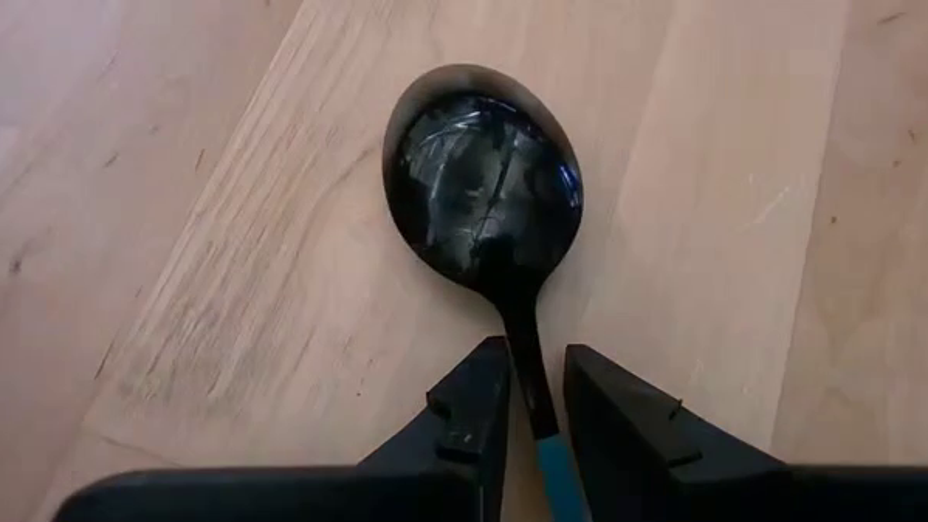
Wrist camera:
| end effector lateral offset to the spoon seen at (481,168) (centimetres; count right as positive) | -1.3 |
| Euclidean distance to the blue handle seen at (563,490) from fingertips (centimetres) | 2.5 |
